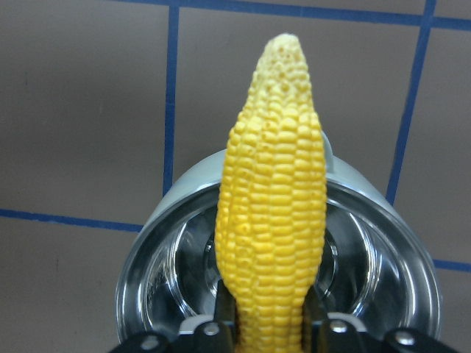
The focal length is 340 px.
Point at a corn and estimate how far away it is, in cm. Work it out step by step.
Pixel: (270, 218)
Edges: (220, 190), (325, 198)
Size in pixels = √((325 − 220)² + (198 − 190)²) = 105 px
Physical size ≈ 4.4 cm
Depth = focal length × physical size / size in pixels = 340 × 4.4 / 105 = 14.2 cm
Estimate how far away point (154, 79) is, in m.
0.34
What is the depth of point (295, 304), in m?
0.14
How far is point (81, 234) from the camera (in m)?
0.39
